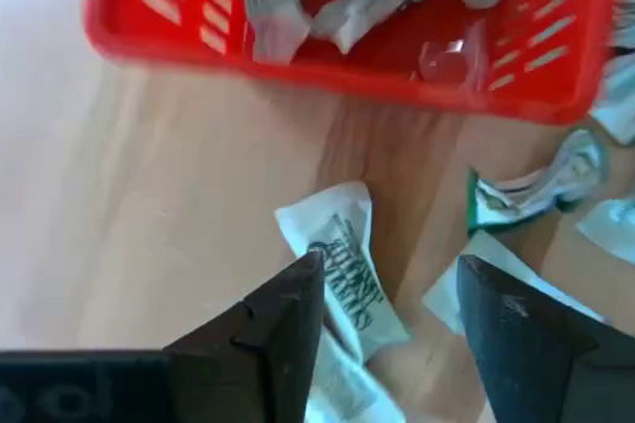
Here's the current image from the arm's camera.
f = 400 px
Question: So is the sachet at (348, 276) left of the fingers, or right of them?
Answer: left

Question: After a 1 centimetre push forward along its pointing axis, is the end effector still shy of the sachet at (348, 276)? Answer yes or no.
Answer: yes

